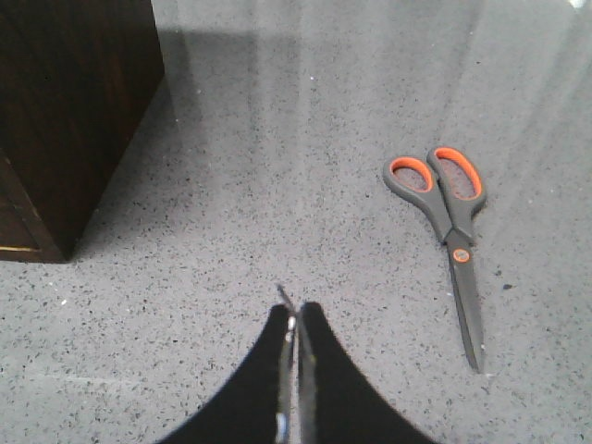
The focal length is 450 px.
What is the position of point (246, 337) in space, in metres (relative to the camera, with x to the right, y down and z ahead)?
(-0.033, 0.077, 0.281)

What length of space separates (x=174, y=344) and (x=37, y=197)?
0.12m

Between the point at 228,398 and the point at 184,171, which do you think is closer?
the point at 228,398

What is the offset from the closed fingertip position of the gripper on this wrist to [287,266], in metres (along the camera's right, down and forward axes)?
(-0.009, 0.006, 0.200)

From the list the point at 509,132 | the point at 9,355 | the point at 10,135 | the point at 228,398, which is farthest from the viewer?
the point at 509,132

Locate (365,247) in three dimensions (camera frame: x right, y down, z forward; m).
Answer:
(0.049, 0.026, 0.330)

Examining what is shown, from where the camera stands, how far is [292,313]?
0.366ft

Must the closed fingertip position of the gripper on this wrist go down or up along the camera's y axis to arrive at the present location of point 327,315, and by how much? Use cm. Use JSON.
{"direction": "down", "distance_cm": 3.5}

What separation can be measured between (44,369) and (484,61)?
0.51 m

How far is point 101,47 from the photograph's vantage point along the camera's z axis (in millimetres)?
333

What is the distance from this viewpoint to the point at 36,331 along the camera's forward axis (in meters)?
0.28

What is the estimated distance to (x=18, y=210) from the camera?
271 millimetres

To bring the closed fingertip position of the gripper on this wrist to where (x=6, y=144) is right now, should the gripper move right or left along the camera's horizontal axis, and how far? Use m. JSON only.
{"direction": "left", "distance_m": 0.154}

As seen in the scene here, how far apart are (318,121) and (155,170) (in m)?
0.16

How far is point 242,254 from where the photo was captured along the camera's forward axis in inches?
12.71

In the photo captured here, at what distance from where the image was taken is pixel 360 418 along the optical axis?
0.07 meters

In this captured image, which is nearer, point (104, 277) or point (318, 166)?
point (104, 277)

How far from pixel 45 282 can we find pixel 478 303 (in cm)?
28.6

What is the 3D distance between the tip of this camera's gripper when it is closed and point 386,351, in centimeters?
17.6

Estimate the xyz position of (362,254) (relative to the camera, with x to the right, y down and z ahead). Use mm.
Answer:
(45, 31, 326)

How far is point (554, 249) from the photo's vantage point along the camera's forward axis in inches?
13.13

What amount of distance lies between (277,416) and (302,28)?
55.4cm

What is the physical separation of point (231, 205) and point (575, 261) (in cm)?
25.5

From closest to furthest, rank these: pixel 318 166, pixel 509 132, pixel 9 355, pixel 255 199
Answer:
pixel 9 355 < pixel 255 199 < pixel 318 166 < pixel 509 132

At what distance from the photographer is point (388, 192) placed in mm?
370

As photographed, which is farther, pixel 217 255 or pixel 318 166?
pixel 318 166

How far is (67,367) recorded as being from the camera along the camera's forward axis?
26.5 cm
